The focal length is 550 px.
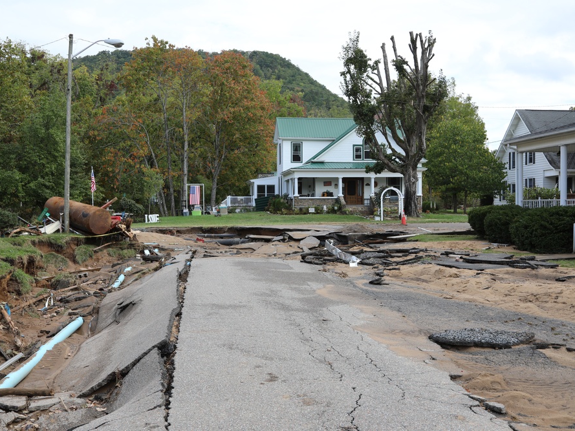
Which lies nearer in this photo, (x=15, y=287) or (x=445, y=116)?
(x=15, y=287)

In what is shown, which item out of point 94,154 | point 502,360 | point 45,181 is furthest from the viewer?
point 94,154

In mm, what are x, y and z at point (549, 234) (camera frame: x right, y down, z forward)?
(8339, 617, 17519)

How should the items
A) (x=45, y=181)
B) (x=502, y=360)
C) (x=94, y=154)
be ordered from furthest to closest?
(x=94, y=154), (x=45, y=181), (x=502, y=360)

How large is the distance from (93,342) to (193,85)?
4017cm

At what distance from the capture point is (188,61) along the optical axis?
45216 millimetres

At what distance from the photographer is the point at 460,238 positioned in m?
22.9

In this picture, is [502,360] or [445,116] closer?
[502,360]

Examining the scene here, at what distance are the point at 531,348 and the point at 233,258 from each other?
12.1m

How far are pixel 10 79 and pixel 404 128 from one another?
25.3 m

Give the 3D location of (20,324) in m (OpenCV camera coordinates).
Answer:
(-5.36, 2.18, 10.99)

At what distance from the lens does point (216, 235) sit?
28.5 metres

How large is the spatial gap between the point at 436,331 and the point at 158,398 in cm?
457

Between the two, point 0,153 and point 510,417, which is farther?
point 0,153

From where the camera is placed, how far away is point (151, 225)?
1327 inches

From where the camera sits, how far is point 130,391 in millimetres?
5798

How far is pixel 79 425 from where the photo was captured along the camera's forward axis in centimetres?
528

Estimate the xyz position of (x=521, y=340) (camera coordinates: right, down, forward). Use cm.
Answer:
(313, 168, 735)

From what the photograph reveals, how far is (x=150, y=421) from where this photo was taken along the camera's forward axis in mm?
4538

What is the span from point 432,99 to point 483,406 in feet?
109

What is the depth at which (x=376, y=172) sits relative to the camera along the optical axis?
4050cm

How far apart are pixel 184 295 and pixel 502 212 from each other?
47.1ft

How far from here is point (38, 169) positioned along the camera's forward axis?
34.2 meters
